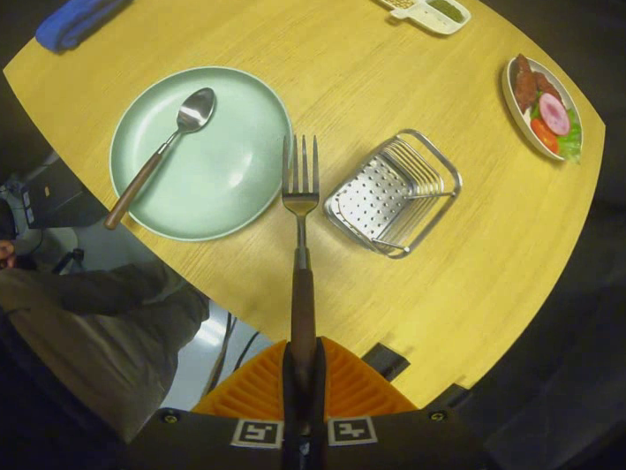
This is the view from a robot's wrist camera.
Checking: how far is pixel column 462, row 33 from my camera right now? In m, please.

0.300 m.

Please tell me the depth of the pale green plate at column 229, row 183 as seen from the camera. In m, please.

0.300 m.

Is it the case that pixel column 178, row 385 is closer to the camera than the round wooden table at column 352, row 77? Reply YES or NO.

NO.

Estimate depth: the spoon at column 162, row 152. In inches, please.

10.7 in.

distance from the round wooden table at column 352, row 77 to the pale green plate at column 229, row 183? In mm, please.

210 mm.

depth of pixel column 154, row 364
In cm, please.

40.3 cm.

